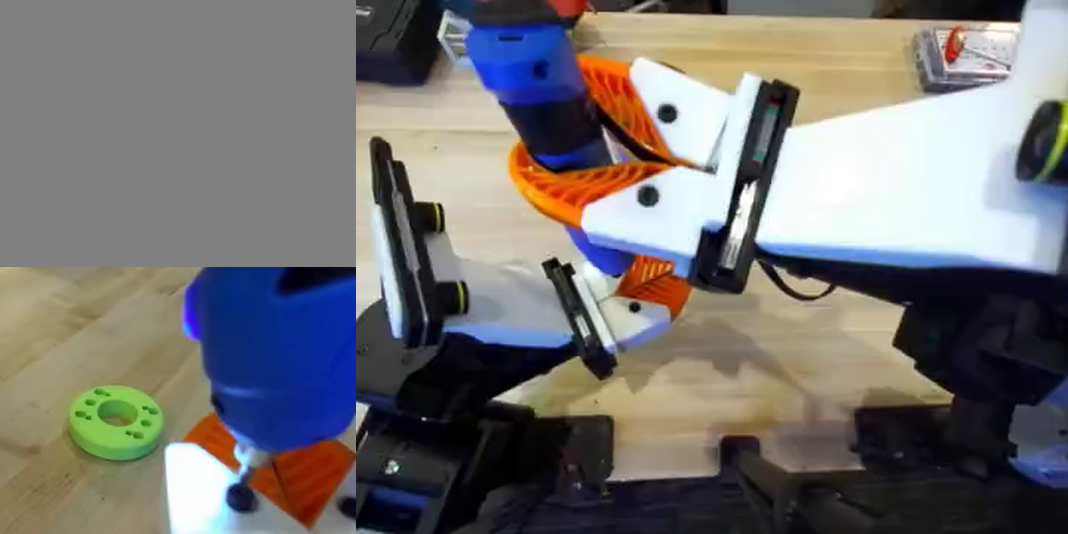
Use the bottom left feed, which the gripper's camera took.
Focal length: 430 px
Next: the bright green holed disc seen at 115,422 or the point at 125,357, which is closer to the camera? -> bright green holed disc seen at 115,422
Next: the point at 77,480 or the point at 114,383, which is closer to the camera? -> point at 77,480
Next: the point at 154,336 or the point at 62,526, which is closer to the camera? -> point at 62,526
Next: the point at 84,420 or the point at 28,313, which is closer to the camera? -> point at 84,420
I'd like to know the distance between the bright green holed disc seen at 115,422 and the point at 77,480. Report lengths in cm. -> 7.8
